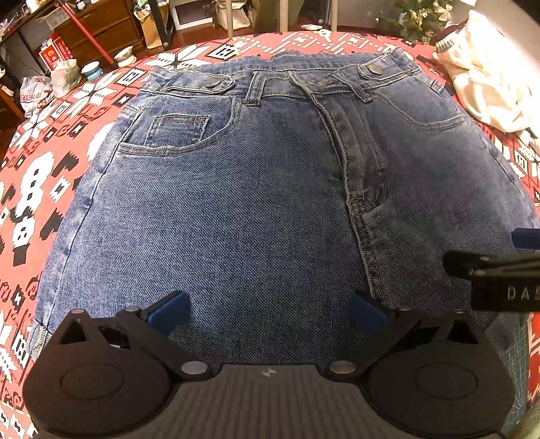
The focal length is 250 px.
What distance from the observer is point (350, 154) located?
198 mm

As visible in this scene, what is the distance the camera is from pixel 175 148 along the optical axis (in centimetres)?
20.8

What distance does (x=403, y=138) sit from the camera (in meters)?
0.205

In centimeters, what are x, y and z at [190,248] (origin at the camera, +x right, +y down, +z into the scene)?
(-5.8, 0.9, 17.5)

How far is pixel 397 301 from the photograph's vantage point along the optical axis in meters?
0.154

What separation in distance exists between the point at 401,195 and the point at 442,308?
9.5 cm

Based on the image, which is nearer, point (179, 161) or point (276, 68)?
point (179, 161)

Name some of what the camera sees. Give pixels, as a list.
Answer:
- small decorated tree [419, 17]

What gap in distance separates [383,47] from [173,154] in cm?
36.3

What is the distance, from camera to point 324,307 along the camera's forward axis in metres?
0.160

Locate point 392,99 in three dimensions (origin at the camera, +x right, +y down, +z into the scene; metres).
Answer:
(0.135, -0.152, 0.226)

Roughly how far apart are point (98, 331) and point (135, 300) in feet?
0.337

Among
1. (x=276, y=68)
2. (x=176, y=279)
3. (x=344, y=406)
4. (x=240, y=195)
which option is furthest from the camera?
(x=276, y=68)

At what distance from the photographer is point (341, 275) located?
16.6 cm

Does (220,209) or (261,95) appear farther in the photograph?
(261,95)

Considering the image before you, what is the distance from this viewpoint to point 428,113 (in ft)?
0.719

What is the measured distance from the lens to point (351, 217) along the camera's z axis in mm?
178

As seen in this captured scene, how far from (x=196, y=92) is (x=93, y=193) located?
0.154 meters
